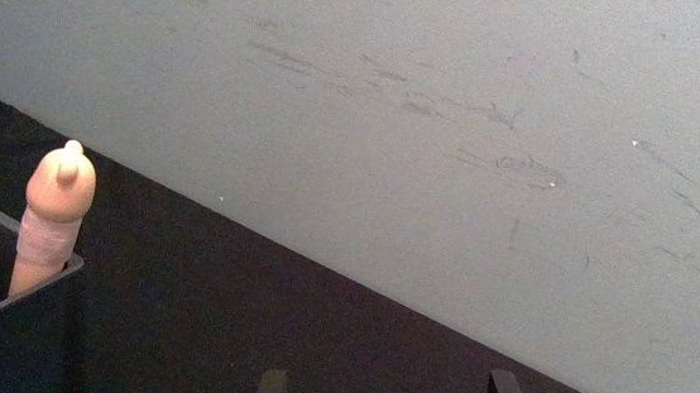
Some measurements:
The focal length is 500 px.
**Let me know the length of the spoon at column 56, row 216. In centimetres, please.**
Maybe 4.4 cm.

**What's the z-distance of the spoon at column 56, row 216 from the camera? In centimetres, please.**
Estimated at 14.2 cm.

